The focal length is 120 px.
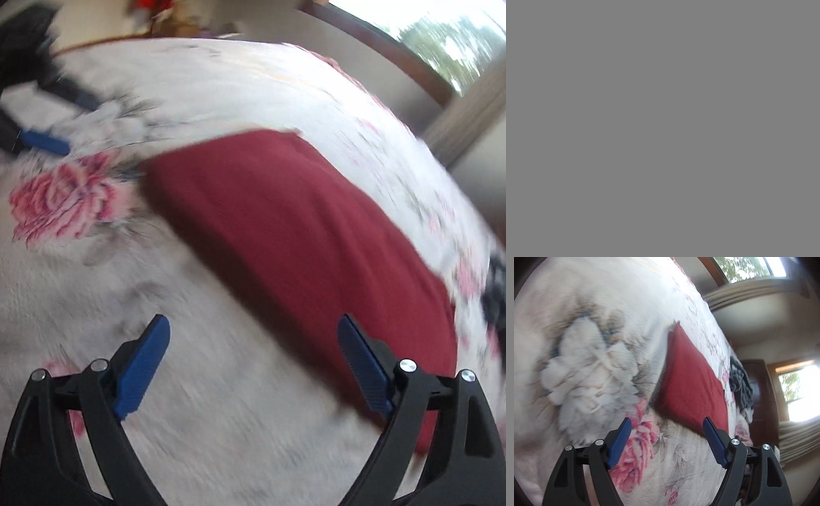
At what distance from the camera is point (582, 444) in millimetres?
73

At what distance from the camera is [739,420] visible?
0.852m

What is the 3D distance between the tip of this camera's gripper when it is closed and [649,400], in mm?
35

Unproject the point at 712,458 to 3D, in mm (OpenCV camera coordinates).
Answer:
(154, 241, 322)

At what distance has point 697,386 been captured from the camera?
0.981ft

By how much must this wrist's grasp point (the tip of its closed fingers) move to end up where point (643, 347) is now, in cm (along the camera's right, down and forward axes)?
(-3.3, -9.3, 3.1)

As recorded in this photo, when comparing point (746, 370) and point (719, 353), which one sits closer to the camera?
point (719, 353)

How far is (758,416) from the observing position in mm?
1047

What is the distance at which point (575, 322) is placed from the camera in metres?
0.082

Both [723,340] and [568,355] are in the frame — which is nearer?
[568,355]

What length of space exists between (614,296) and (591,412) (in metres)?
0.166

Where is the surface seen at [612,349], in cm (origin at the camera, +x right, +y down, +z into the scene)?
(-6.1, -4.1, 11.8)

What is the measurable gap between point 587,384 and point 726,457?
4.95 inches

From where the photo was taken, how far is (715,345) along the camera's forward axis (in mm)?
744

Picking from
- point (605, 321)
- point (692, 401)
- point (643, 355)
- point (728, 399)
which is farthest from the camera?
point (728, 399)

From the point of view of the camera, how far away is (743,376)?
3.199 ft

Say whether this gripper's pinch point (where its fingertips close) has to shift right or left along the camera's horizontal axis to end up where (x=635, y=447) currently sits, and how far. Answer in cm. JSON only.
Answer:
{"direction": "left", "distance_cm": 3.5}

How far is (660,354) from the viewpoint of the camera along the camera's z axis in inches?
7.62

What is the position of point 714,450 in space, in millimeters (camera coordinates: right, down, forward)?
(39, 51, 80)

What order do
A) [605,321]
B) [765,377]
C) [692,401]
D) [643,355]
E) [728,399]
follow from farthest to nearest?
[765,377] > [728,399] > [692,401] > [643,355] > [605,321]

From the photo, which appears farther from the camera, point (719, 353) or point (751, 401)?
point (751, 401)

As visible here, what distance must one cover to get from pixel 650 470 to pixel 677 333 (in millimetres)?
299

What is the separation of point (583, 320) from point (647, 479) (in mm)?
205

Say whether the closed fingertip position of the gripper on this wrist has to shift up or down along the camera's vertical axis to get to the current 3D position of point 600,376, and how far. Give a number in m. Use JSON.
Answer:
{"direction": "up", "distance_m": 0.045}

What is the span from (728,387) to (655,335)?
2.347 feet

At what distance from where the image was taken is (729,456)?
0.202ft

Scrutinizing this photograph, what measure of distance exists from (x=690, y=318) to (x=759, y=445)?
1.388 metres
